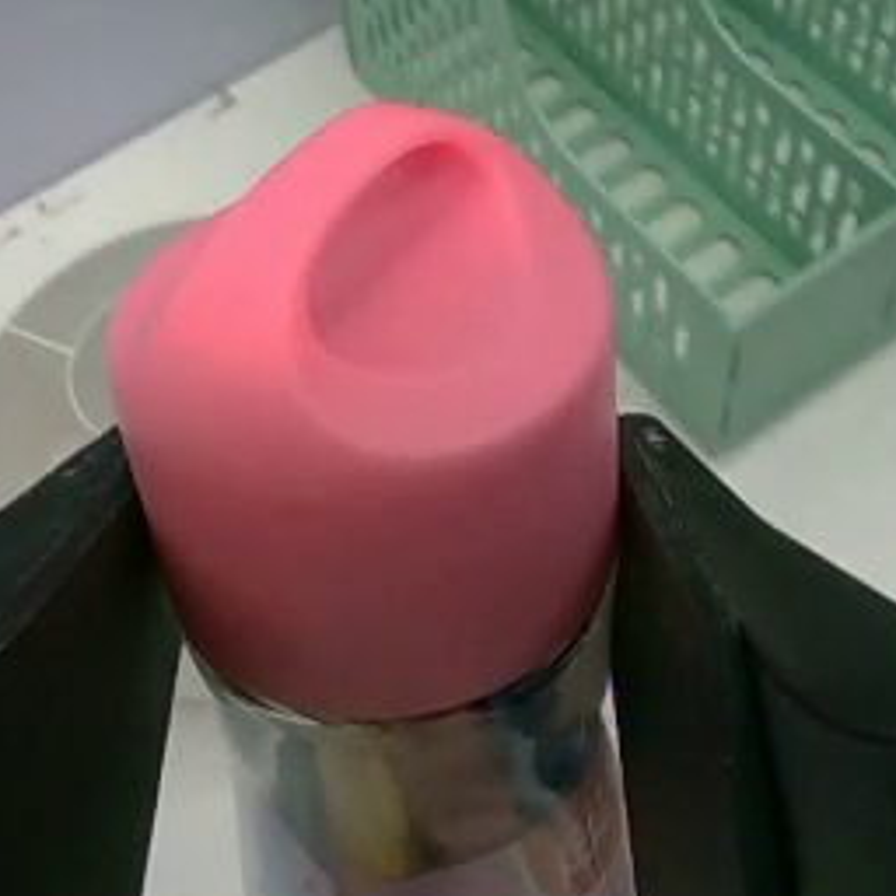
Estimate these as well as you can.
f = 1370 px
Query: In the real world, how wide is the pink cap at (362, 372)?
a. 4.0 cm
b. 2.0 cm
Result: a
